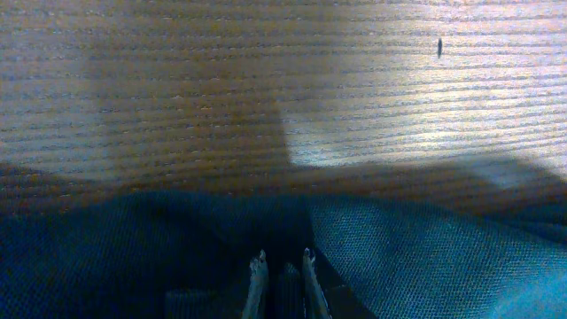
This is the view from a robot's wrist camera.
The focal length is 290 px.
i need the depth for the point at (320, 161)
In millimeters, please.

Around 103 mm

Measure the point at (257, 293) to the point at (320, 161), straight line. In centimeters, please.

Around 5.0 cm

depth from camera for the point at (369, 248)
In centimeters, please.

Around 9.5 cm

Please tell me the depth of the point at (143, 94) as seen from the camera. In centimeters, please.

Around 8.4 cm

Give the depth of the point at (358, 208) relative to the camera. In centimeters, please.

Around 9.9 cm

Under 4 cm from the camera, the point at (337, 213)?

No

